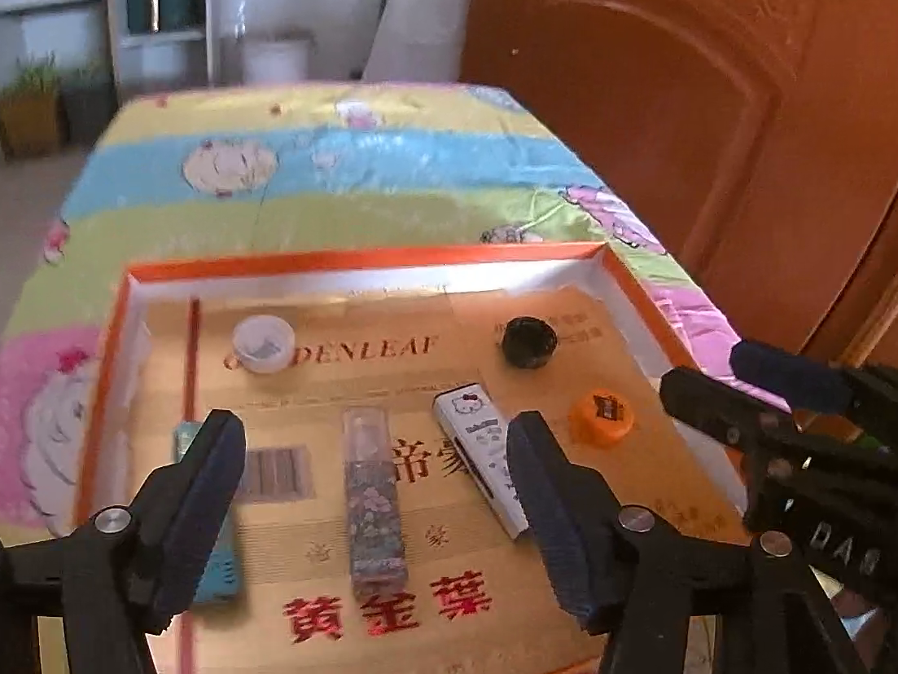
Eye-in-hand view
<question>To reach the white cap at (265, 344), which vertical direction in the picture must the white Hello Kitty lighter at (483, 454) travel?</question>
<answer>Up</answer>
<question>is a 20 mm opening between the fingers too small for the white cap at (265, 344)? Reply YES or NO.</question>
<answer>YES</answer>
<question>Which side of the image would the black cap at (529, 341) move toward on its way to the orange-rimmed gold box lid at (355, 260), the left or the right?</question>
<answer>Left</answer>
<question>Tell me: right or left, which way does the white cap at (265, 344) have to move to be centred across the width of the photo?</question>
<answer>Right</answer>
